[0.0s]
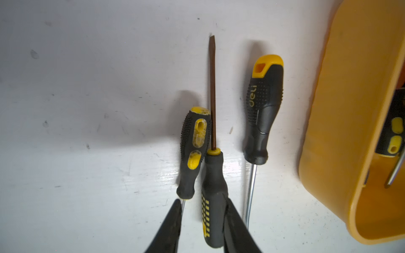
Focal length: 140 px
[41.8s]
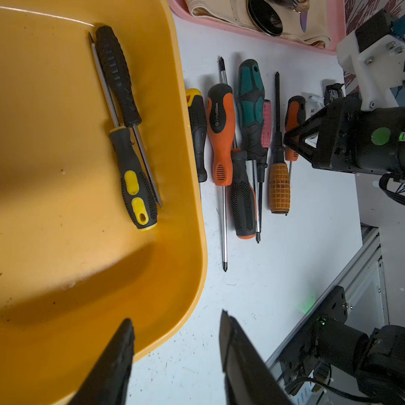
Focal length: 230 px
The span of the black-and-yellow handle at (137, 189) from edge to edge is 2.1 centimeters.
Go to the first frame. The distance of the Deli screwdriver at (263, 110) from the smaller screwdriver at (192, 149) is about 6.9 centimeters.
